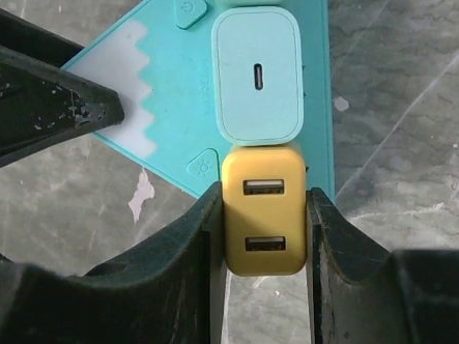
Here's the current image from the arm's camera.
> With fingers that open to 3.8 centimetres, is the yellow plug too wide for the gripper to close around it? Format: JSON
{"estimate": false}
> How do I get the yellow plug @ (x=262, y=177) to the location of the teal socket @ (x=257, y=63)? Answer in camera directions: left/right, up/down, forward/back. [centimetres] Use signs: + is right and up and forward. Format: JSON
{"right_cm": -0.1, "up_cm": 3.5, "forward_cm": -0.2}
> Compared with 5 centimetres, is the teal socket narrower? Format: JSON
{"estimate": true}
